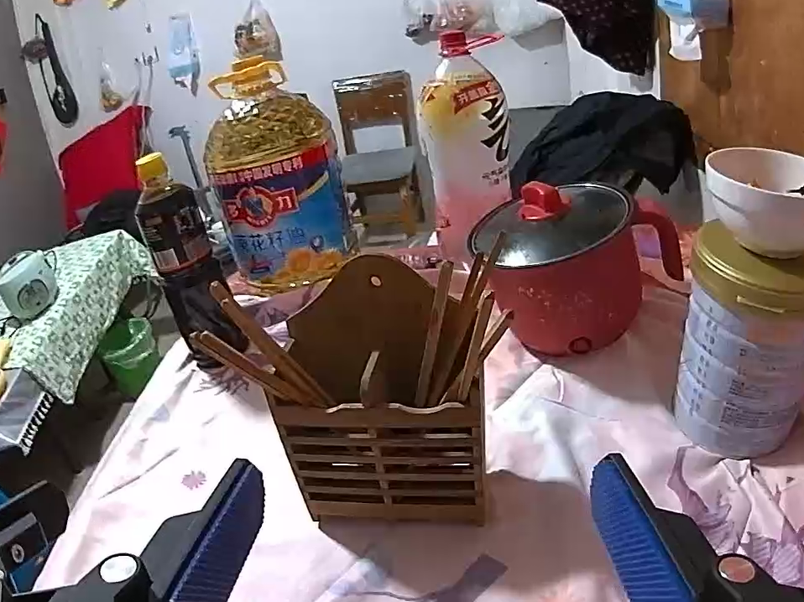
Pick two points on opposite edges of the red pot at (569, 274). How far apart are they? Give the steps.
True size ≈ 17.4 cm
Edge pixels: (522, 188), (630, 324)
Size in the image = sqrt((630 - 522)^2 + (324 - 188)^2) = 174 px
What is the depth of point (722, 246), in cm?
34.0
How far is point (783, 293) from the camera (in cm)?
29.1
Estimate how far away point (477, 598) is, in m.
0.328
